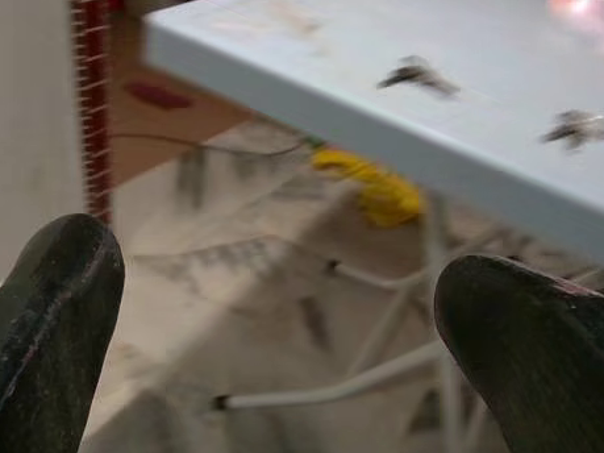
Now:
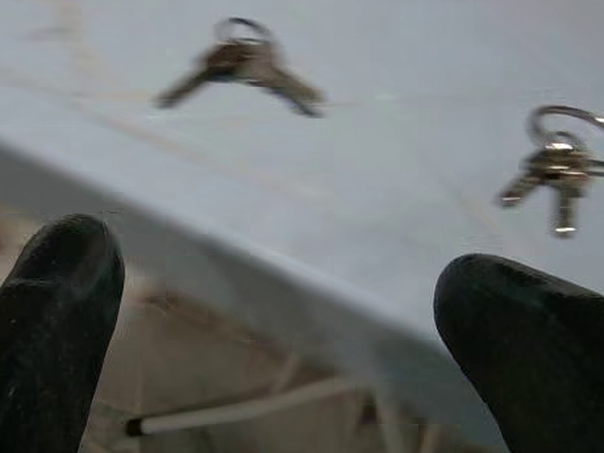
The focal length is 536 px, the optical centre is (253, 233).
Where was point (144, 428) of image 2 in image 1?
[230, 403]
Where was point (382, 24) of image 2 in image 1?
[481, 71]
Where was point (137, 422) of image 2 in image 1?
[223, 398]
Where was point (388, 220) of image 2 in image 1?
[492, 138]
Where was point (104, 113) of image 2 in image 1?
[355, 87]
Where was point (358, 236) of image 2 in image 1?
[479, 141]
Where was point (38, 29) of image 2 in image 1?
[311, 52]
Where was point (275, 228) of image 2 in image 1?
[442, 133]
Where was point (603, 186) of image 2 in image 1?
[596, 143]
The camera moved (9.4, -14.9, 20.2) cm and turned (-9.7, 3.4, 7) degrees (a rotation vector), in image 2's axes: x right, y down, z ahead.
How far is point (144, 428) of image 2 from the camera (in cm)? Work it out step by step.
Match in image 1: (230, 403)
Lens distortion: small
With the camera's turn undone = (230, 403) rotated by (9.7, -3.4, -7) degrees = (214, 311)
Parallax in y = 311 - 428 = -117 px
Pixels from centre = 311 - 233 = 78 px
Depth = (focal length * move down - pixels from centre * move ahead) / parallax = (536 * (-14.9) - 78 * 20.2) / (-117) = (-7986.4 - 1575.6) / (-117) = -9562 / (-117) = 81.7 cm
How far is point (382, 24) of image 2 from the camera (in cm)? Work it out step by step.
Match in image 1: (481, 71)
Lens distortion: small
With the camera's turn undone = (481, 71) rotated by (9.7, -3.4, -7) degrees = (431, -56)
Parallax in y = -56 - 24 = -80 px
Pixels from centre = -56 - 233 = -289 px
Depth = (focal length * move down - pixels from centre * move ahead) / parallax = (536 * (-14.9) - (-289) * 20.2) / (-80) = (-7986.4 - (-5837.8)) / (-80) = -2148.6 / (-80) = 26.9 cm
